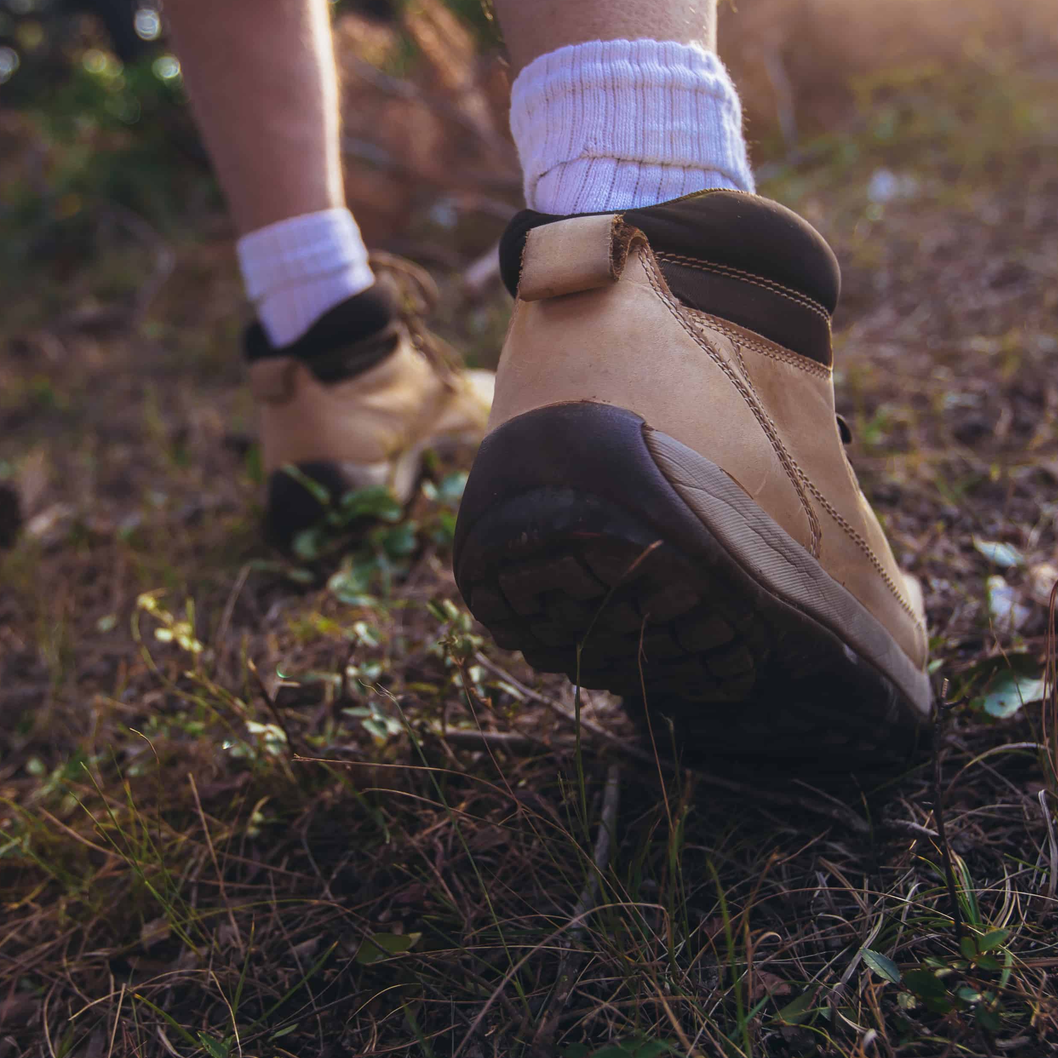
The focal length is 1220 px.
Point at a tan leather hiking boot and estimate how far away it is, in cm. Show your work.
Position in the image: (689, 491)
Opposite edges: (586, 216), (798, 766)
Size in the image = √((798 - 586)² + (766 - 216)²) = 589 px
True size ≈ 20.1 cm
Depth = focal length × true size / size in the image = 1220 × 20.1 / 589 = 41.6 cm
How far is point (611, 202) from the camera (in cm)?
45.9
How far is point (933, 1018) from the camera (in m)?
0.360
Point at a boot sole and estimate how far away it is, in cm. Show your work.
Position in the image: (680, 599)
Opposite edges: (474, 467), (925, 756)
Size in the image = √((925 - 474)² + (756 - 467)²) = 536 px
True size ≈ 17.3 cm
Depth = focal length × true size / size in the image = 1220 × 17.3 / 536 = 39.4 cm
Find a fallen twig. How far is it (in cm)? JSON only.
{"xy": [572, 952], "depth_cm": 39.7}
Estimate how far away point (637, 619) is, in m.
0.386
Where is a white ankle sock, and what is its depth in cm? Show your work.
Position in the image: (626, 126)
Opposite edges: (513, 131), (741, 121)
Size in the image = √((741 - 513)² + (131 - 121)²) = 228 px
True size ≈ 8.4 cm
Depth = focal length × true size / size in the image = 1220 × 8.4 / 228 = 44.9 cm
